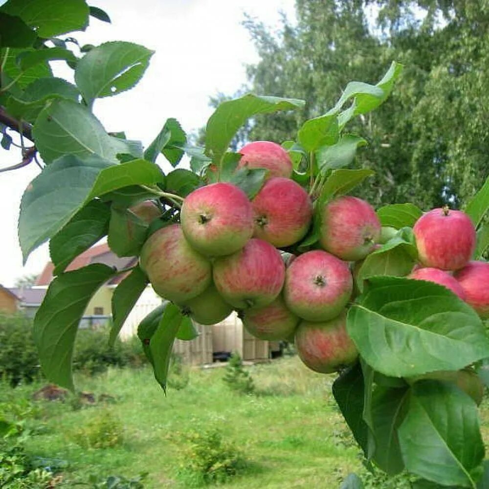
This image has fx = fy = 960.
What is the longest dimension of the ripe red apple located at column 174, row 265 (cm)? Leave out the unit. 5.2
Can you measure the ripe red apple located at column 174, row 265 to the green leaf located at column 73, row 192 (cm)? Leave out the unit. 8.3
